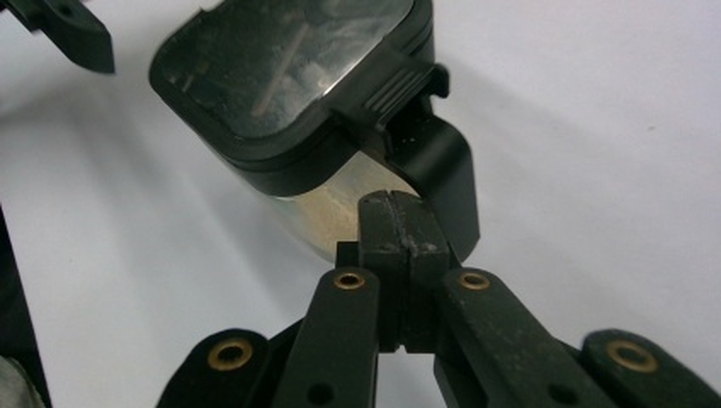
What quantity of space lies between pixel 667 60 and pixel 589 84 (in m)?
0.036

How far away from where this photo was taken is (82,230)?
0.216m

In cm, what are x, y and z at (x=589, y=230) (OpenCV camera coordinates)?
(9.1, 1.1, 14.7)

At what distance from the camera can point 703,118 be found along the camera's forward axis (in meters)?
0.158

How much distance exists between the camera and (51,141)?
0.265 metres

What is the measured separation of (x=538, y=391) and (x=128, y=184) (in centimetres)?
24.5

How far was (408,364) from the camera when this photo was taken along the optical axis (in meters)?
0.139

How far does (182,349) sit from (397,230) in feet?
0.439

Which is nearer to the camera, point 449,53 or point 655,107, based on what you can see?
point 655,107

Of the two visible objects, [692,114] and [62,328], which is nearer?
[692,114]

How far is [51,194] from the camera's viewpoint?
9.37 inches

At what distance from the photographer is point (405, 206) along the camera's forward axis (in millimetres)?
93

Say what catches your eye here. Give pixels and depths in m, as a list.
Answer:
- container (289, 94): 0.094 m

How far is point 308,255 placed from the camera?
17.2 cm

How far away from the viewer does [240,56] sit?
0.348 ft

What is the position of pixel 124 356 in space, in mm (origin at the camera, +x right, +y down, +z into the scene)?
(-109, 71, 170)

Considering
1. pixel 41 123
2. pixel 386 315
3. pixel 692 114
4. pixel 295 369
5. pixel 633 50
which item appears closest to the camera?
pixel 295 369

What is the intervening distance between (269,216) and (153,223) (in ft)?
0.233
